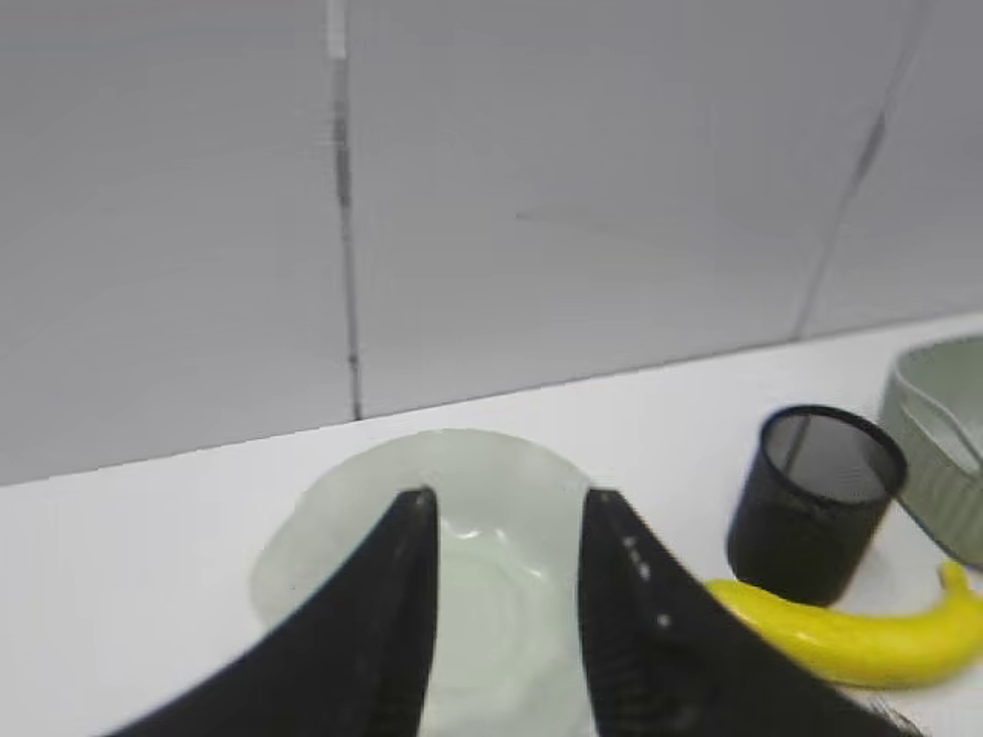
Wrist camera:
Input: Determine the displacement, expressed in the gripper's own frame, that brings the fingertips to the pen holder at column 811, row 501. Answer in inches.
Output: It's 6.7 in right, 6.2 in down and 10.2 in forward.
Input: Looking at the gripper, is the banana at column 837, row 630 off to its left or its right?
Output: It's right for the banana at column 837, row 630.
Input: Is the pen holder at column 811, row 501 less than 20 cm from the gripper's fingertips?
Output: no
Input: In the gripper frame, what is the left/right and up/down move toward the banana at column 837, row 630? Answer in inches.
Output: To line the gripper up with the banana at column 837, row 630 in its own frame, it should move 7.2 in right and 8.7 in down.
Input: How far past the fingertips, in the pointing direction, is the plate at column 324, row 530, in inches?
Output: About 11.3 in along the axis.
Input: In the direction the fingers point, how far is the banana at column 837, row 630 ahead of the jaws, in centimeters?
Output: 23.2 cm in the pointing direction.
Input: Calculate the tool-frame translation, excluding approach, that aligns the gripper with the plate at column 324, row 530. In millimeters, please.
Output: The in-plane displacement from the gripper axis to the plate at column 324, row 530 amounts to 106 mm left and 196 mm down.
